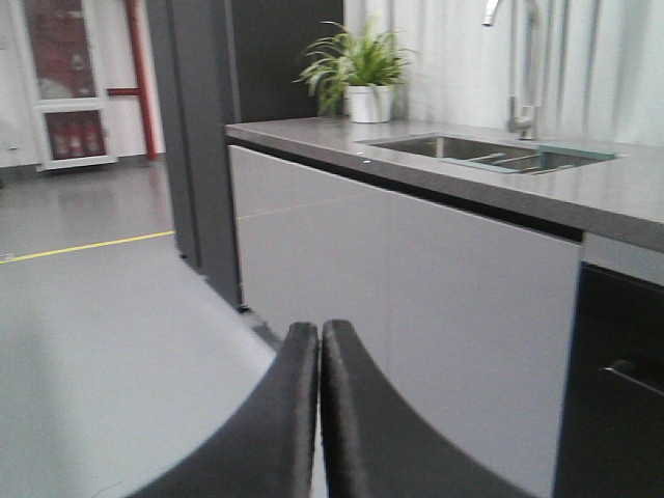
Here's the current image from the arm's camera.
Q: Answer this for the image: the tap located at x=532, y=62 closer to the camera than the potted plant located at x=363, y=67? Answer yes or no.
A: yes
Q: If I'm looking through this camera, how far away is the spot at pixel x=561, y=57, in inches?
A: around 57.2 in
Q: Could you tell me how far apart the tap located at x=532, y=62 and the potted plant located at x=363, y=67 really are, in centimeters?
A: around 58.6 cm
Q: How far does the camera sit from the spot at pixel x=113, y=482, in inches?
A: around 52.5 in
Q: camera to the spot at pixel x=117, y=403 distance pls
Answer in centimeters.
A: around 165.1 cm
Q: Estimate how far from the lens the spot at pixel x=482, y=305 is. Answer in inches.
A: around 39.5 in
